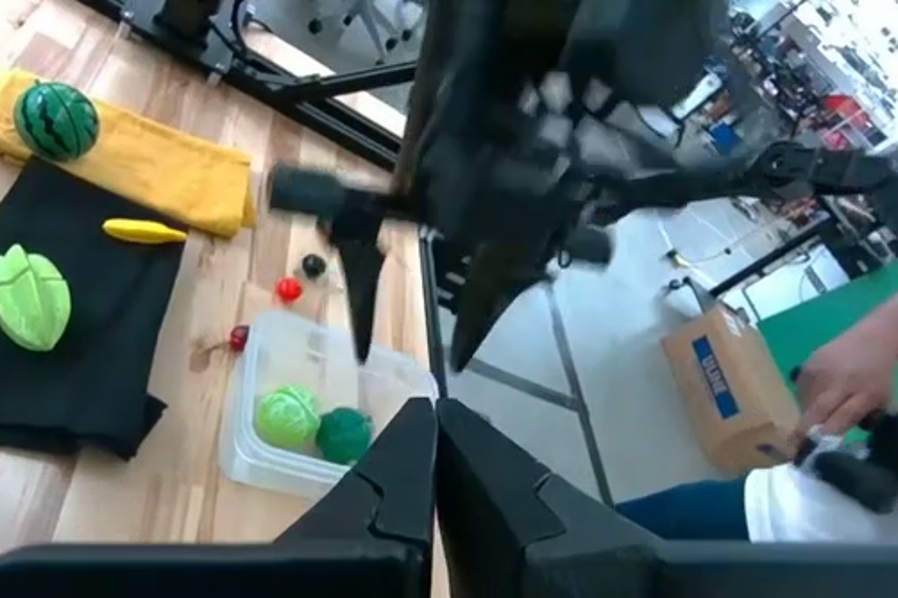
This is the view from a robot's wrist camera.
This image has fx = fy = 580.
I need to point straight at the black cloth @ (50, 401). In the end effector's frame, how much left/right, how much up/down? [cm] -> Left 23.6 centimetres, down 12.2 centimetres
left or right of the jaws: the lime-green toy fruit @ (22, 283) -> Left
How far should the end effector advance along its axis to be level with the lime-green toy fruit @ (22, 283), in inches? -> 10.8 inches
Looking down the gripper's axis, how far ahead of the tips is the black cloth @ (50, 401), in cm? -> 24.5 centimetres
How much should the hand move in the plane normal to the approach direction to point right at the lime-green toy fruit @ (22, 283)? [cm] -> Left 25.8 centimetres, down 4.9 centimetres
